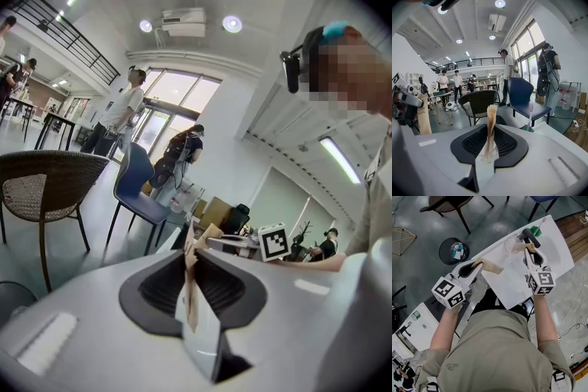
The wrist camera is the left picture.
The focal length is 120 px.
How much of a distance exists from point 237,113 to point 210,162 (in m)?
1.628

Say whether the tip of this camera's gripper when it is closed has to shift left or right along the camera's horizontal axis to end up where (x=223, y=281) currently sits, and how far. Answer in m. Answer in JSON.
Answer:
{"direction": "right", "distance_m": 0.021}

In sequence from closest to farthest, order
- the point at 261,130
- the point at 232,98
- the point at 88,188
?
the point at 88,188 < the point at 261,130 < the point at 232,98

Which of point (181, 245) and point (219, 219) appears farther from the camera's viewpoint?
point (219, 219)

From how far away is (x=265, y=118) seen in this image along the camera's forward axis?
6.212ft

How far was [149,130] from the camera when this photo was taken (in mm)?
3305

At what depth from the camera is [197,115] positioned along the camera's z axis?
3.054 meters

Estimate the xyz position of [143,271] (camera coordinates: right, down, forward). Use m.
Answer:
(-0.034, 0.051, 0.064)

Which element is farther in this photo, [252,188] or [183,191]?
[252,188]

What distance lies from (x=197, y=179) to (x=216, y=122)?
1.680m

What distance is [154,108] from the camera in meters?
3.194

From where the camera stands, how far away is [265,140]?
2548mm

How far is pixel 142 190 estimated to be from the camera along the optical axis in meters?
2.337

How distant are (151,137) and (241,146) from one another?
2.752m

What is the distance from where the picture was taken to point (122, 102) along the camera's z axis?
1090mm

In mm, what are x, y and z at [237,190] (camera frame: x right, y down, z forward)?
(1083, -147, 2919)

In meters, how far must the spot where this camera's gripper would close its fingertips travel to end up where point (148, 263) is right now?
0.051

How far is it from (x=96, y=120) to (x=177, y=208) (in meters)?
4.727

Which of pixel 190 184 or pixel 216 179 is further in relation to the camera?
pixel 216 179

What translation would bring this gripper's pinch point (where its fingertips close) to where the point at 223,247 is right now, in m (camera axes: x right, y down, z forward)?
(0.067, 0.067, 0.144)

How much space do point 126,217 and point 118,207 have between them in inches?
25.54

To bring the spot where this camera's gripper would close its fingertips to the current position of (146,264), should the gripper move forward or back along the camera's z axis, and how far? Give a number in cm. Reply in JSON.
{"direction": "back", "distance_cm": 4.2}

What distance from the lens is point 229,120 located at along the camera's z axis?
2778mm

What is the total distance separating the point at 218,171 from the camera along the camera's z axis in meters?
2.929

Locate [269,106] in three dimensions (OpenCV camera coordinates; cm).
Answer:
(132.3, -156.3, 155.4)

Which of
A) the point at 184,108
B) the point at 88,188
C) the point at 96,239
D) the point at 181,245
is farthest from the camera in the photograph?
the point at 184,108

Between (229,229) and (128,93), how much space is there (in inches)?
130.20
